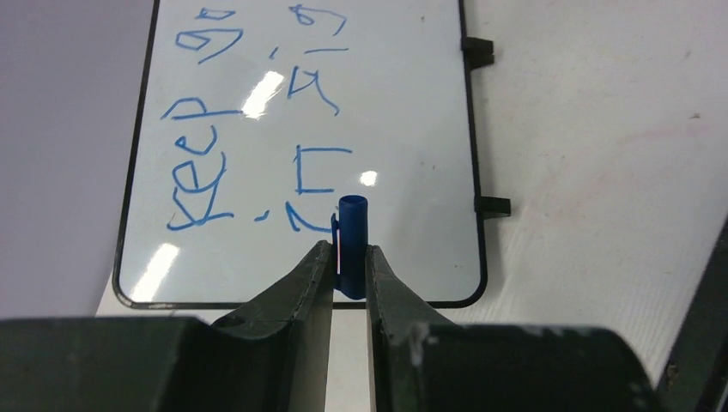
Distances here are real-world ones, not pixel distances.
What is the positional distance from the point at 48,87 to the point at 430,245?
54.8 cm

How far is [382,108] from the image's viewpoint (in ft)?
1.066

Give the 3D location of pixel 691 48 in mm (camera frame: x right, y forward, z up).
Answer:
(251, 279, 123)

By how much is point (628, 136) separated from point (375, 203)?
207 millimetres

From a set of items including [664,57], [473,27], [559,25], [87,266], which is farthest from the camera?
[87,266]

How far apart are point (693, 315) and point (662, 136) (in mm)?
132

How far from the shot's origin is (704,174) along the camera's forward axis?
26.4 centimetres

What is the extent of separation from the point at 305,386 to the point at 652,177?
314 mm

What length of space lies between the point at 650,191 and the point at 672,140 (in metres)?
0.042

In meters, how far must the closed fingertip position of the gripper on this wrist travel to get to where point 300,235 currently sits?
0.157

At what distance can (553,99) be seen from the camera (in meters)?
0.322

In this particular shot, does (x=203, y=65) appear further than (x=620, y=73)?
Yes

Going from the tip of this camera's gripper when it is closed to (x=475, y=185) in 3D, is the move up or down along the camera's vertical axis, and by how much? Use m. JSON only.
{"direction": "up", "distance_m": 0.037}

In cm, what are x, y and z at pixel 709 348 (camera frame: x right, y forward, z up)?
(23.5, 24.9, -9.3)

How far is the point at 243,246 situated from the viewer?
0.298m

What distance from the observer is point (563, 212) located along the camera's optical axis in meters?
0.304

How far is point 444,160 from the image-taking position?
1.026 feet

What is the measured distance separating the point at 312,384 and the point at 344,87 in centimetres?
28.6

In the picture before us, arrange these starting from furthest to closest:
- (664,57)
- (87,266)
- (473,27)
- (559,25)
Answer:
(87,266) > (473,27) > (559,25) > (664,57)

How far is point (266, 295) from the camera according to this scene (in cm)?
9.2

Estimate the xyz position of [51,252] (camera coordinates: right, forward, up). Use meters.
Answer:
(-0.471, 0.556, -0.064)

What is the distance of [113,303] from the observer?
24.11 inches

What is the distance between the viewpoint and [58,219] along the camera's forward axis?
55.0cm

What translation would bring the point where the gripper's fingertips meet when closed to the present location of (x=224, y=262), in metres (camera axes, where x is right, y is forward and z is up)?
(-0.104, 0.146, -0.024)

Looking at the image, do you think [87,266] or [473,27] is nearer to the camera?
[473,27]

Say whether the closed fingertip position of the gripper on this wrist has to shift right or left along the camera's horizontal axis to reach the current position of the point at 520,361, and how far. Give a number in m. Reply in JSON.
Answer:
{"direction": "right", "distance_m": 0.019}

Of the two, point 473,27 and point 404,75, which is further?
point 473,27
